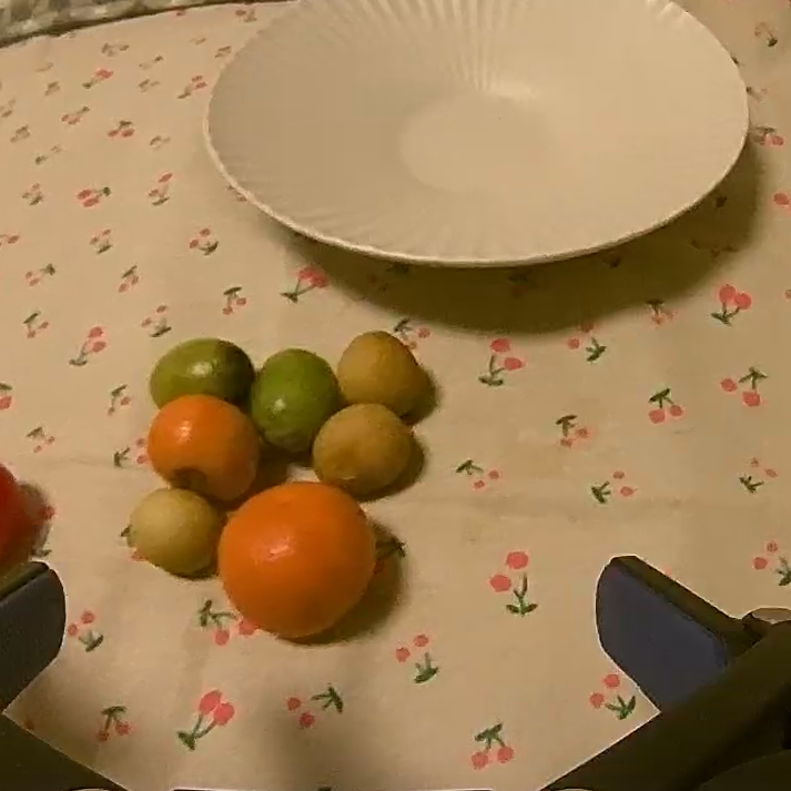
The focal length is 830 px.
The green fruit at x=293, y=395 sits 251 mm from the camera.
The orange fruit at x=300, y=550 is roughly 43 mm across.
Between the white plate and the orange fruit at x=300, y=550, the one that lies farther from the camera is the white plate.
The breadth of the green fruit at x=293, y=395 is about 27 mm.
